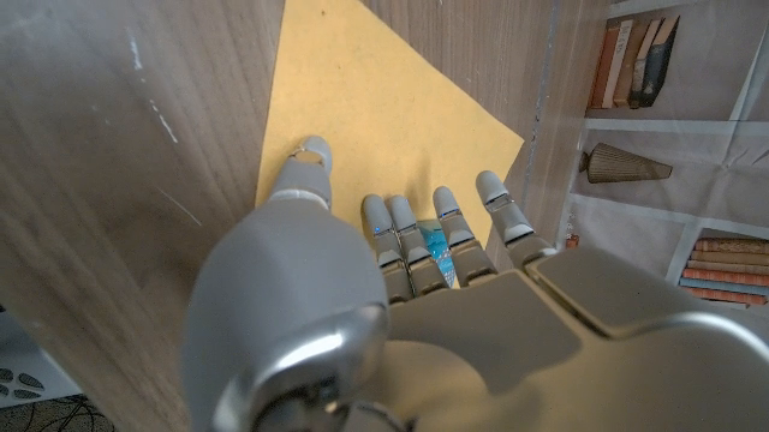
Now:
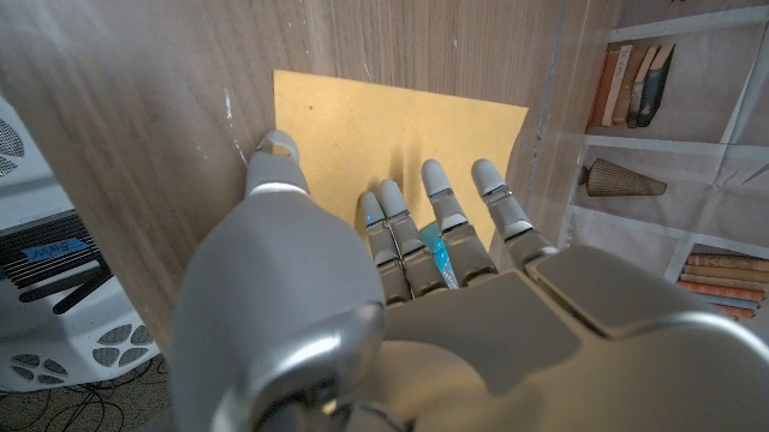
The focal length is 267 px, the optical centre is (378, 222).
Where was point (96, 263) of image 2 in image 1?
hidden
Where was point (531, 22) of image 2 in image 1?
out of view
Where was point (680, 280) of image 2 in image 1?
[687, 267]
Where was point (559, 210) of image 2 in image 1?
[559, 199]
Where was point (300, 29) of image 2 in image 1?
out of view
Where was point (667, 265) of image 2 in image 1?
[673, 252]
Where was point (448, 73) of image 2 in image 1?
[434, 37]
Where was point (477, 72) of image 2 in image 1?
[467, 39]
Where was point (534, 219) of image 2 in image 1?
[532, 212]
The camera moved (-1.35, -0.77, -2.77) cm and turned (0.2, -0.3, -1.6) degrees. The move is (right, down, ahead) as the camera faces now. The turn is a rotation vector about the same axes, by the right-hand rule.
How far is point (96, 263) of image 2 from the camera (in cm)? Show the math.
In image 1: hidden, so can't triangulate
Depth ≈ 54.4 cm
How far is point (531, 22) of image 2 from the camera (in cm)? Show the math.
In image 1: out of view, so can't triangulate
Depth ≈ 28.9 cm
